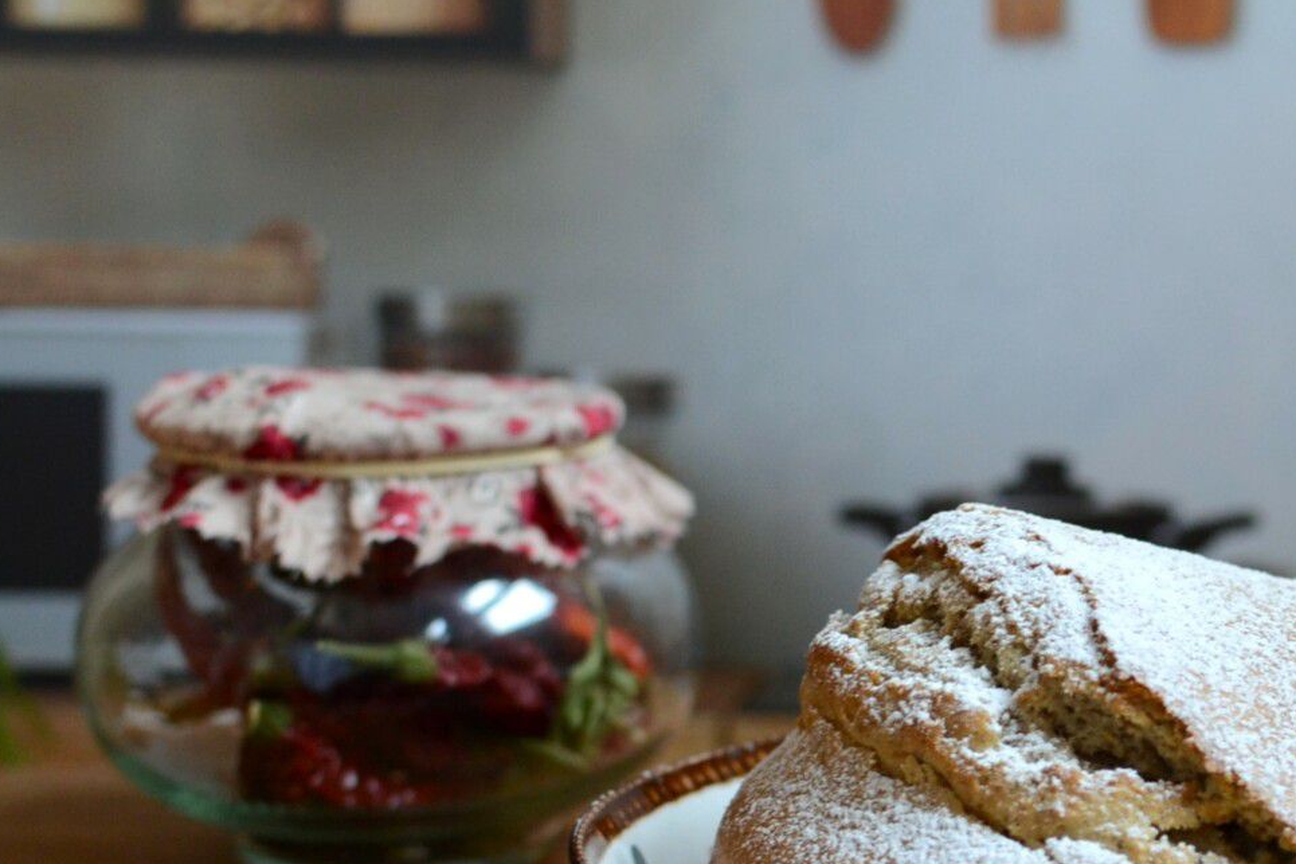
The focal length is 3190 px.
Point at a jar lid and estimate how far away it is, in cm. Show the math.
Location: (391, 468)
Opposite edges: (116, 485), (688, 493)
Size in the image = √((688 − 116)² + (493 − 485)²) = 572 px
Actual size ≈ 13.1 cm
Depth = focal length × actual size ÷ size in the image = 3190 × 13.1 ÷ 572 = 73.1 cm
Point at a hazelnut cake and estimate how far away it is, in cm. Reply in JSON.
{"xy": [1229, 792], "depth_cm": 57.5}
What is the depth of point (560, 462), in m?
0.75
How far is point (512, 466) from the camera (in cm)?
74.5
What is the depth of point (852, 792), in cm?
60.2
